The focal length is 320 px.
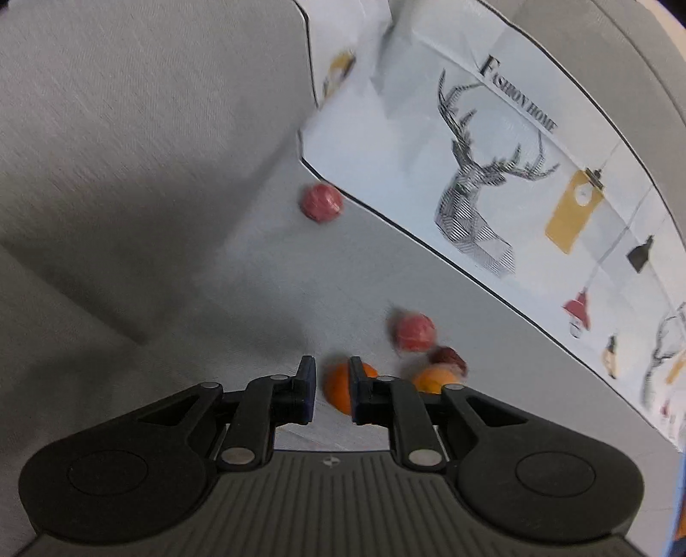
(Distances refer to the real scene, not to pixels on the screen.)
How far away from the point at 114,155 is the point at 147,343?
0.132 meters

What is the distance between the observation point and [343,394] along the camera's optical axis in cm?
19.4

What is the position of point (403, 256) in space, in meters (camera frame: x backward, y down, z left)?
(-0.291, -0.028, -0.065)

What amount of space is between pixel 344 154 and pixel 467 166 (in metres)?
0.153

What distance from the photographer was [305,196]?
25.8cm

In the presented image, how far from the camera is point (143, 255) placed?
122 mm

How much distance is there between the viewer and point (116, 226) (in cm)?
9.6

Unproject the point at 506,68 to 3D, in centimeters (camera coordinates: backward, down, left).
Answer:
(-26.5, -25.5, -20.1)

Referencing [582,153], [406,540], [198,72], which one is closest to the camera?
[406,540]

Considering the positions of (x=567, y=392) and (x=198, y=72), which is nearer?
(x=198, y=72)

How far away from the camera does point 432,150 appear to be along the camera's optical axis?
334 millimetres

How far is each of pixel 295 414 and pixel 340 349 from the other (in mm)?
127

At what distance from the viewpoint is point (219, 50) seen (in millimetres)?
112

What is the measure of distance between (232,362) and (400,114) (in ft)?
1.043

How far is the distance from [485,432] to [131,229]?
0.135 meters

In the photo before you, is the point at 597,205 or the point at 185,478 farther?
the point at 597,205

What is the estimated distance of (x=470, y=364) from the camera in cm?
27.2

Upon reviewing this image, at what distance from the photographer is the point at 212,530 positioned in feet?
0.122

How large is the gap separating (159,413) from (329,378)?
0.147m

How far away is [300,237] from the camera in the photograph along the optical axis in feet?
0.839

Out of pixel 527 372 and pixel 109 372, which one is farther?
pixel 527 372

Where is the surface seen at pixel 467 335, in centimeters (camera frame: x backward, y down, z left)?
(-28.4, 4.7, -12.7)

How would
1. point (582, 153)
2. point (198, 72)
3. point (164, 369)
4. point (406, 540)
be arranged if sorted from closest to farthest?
point (406, 540)
point (198, 72)
point (164, 369)
point (582, 153)
